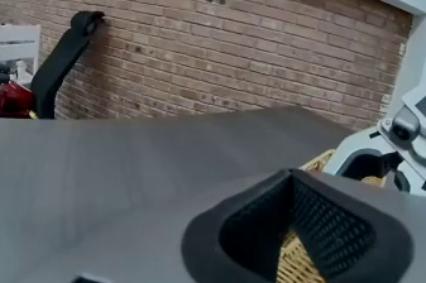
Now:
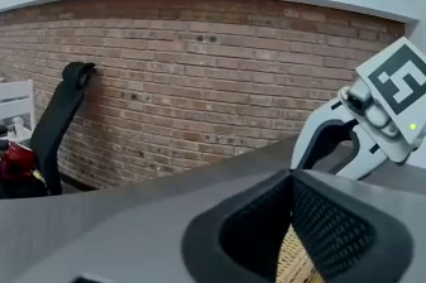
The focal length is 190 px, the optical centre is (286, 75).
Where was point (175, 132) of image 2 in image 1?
[173, 87]
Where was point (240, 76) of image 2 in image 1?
[244, 41]
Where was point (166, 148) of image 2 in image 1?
[162, 103]
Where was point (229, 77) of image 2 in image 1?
[233, 41]
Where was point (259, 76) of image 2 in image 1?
[263, 44]
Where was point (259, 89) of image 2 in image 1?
[261, 56]
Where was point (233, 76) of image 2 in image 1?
[237, 40]
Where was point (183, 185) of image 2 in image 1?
[173, 127]
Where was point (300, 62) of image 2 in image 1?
[304, 36]
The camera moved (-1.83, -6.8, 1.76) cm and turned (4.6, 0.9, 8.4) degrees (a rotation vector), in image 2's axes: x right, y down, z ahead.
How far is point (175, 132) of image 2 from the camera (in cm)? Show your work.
Match in image 1: (173, 87)
Lens distortion: too large to triangulate
Estimated depth ≈ 92.9 cm
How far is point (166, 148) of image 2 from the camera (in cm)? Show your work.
Match in image 1: (162, 103)
Lens distortion: too large to triangulate
Estimated depth ≈ 93.1 cm
